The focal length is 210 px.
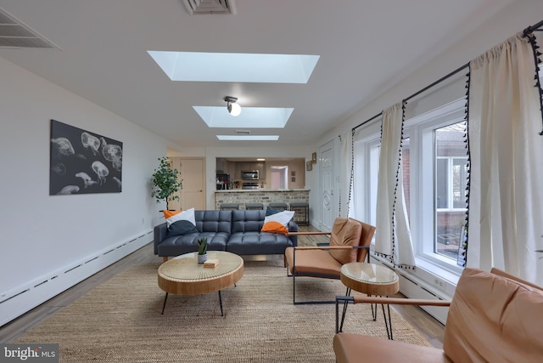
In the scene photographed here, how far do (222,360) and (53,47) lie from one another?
2.86 m

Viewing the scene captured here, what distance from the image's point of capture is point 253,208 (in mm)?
6262

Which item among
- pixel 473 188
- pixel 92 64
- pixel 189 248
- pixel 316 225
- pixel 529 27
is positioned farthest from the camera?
pixel 316 225

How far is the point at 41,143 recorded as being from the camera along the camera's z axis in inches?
90.4

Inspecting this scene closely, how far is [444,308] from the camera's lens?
1.90 m

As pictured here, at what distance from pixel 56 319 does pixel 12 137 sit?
5.94 ft

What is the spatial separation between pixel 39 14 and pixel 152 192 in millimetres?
3687

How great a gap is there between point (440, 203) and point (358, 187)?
1414 millimetres

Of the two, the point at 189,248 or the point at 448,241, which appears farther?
the point at 189,248

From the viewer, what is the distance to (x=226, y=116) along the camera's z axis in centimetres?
430

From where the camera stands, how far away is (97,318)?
2.01 m

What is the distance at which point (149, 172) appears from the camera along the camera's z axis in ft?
15.0

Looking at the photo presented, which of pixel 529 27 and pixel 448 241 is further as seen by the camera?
pixel 448 241

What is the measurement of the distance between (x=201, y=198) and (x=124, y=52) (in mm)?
5317

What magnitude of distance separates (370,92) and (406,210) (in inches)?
61.3

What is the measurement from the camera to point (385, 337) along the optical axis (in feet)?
5.79

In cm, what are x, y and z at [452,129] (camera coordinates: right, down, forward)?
(188, -54, 216)

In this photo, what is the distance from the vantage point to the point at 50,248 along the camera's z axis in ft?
7.75

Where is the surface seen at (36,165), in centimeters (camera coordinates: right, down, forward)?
(-253, -17, 223)

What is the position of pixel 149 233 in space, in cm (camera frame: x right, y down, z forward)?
(-266, 113, 452)

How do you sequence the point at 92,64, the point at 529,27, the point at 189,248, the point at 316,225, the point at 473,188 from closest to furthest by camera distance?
the point at 529,27 → the point at 473,188 → the point at 92,64 → the point at 189,248 → the point at 316,225

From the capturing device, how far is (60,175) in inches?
98.2

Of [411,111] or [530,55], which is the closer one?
[530,55]
